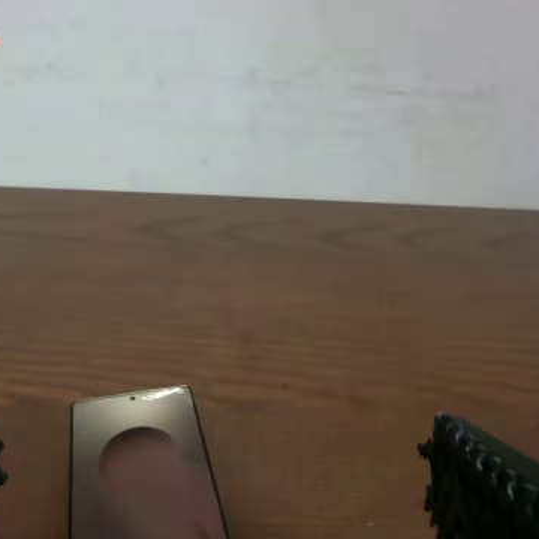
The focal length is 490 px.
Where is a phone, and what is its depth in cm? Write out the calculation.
Position in the image: (144, 494)
Edge pixels: (71, 462), (208, 462)
Apparent size = 208 - 71 = 137 px
Real size: about 7.8 cm
Depth = focal length * real size / apparent size = 490 * 7.8 / 137 = 27.9 cm
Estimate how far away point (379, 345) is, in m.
0.379
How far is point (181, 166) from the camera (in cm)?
60.4
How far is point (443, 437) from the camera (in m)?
0.089
